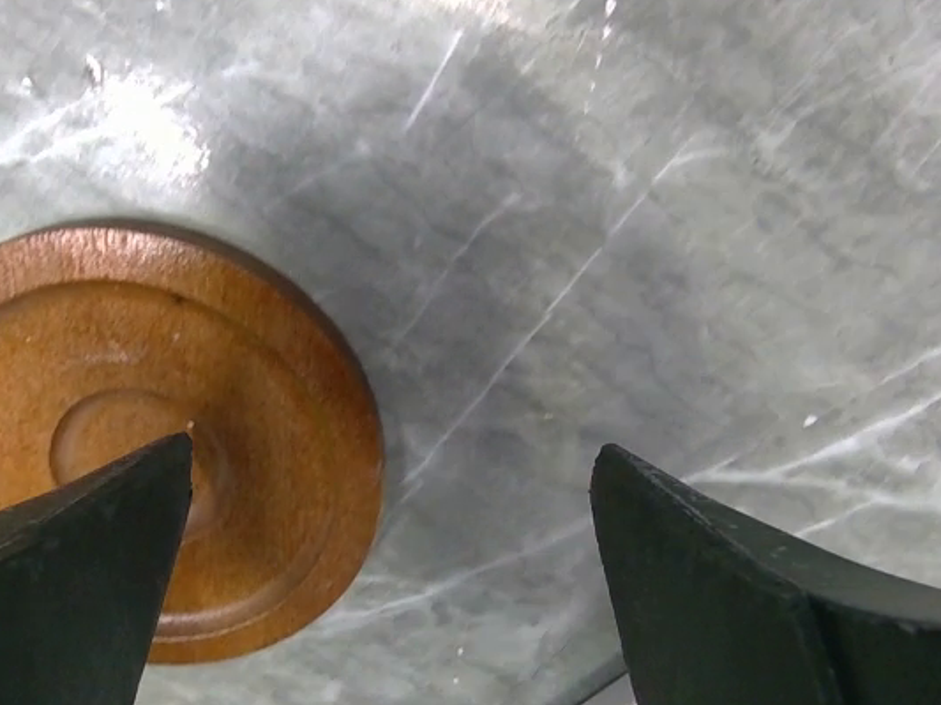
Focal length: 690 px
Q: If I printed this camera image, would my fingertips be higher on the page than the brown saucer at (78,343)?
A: No.
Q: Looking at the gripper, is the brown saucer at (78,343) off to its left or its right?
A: Easy: left.
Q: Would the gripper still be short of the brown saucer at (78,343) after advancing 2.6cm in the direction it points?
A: no
